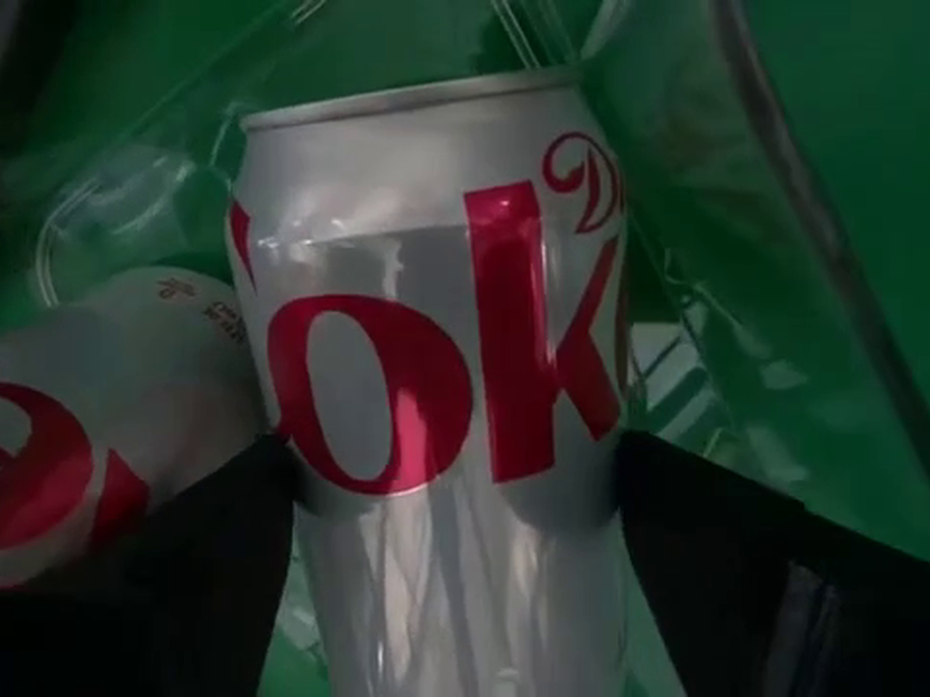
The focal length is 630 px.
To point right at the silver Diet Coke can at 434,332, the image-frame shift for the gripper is up.
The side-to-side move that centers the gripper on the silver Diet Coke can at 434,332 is 4 millimeters left.
